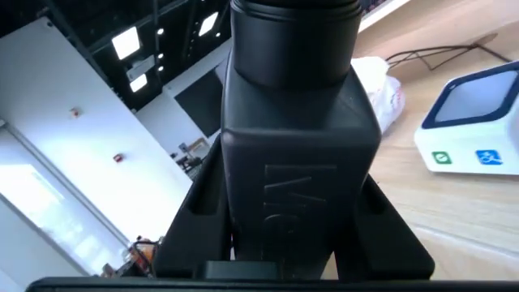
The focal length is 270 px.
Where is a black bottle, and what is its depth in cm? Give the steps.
Position in the image: (302, 130)
Edge pixels: (221, 139), (379, 139)
Size in pixels = 379 − 221 = 158 px
True size ≈ 3.6 cm
Distance from the camera = focal length × true size / size in pixels = 270 × 3.6 / 158 = 6.2 cm
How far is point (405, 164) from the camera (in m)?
0.383
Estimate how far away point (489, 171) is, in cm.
26.4
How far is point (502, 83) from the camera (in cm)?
27.2
